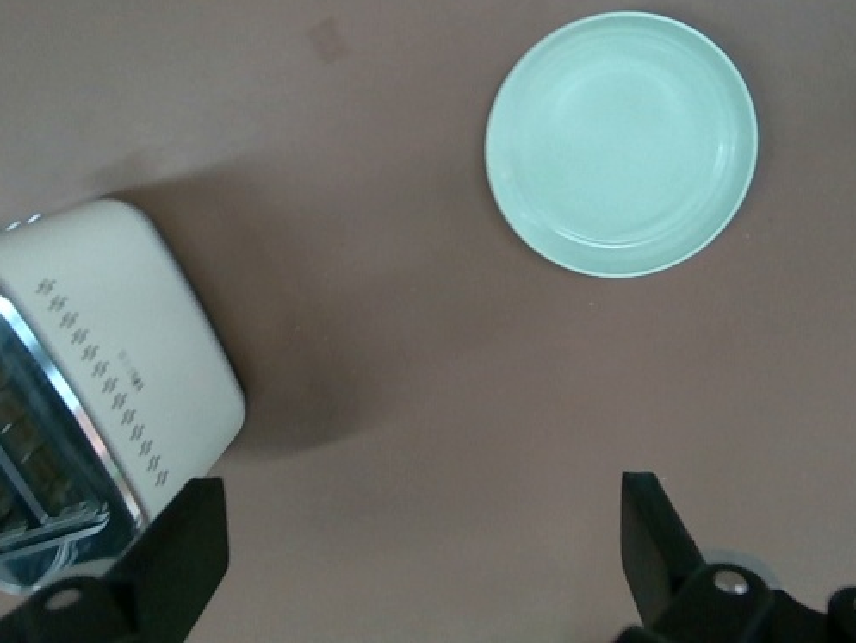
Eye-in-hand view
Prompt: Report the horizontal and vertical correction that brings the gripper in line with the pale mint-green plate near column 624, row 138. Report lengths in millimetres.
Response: right by 128 mm, up by 106 mm

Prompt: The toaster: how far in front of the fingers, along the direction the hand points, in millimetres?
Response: 268 mm

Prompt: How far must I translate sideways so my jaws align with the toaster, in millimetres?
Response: left by 250 mm

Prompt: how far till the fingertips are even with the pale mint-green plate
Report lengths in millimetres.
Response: 359 mm

